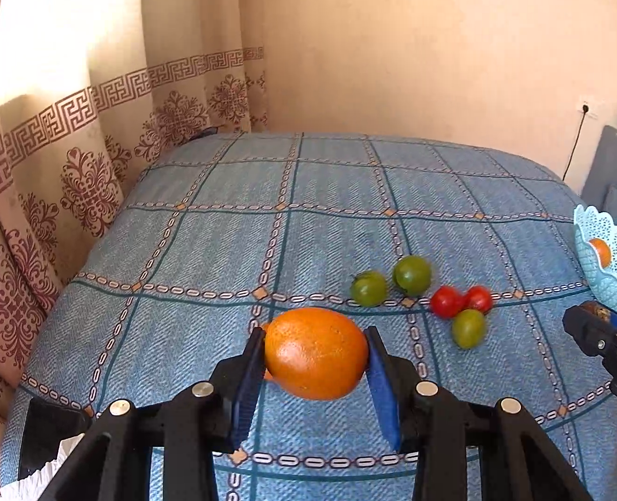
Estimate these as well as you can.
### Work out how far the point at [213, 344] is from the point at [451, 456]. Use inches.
Looks like 7.4 in.

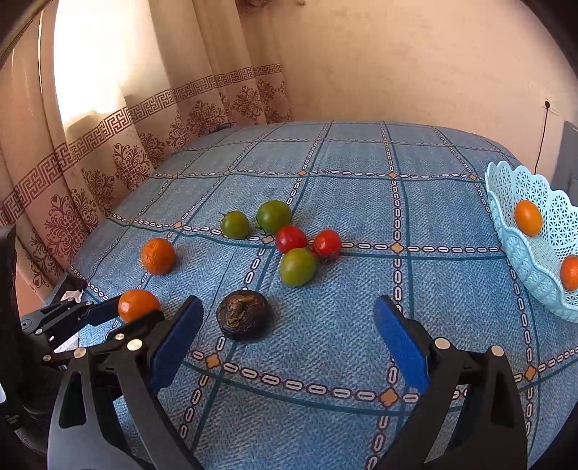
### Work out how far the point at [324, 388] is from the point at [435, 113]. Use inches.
Looks like 46.3 in.

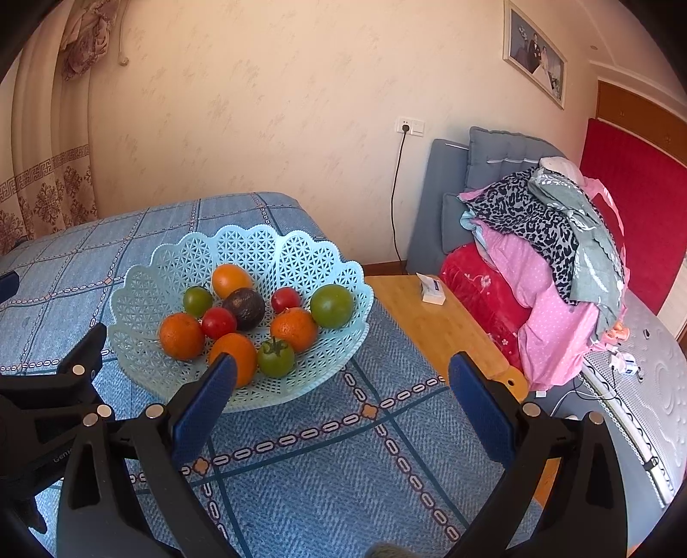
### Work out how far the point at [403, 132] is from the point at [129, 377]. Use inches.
Looks like 55.7 in.

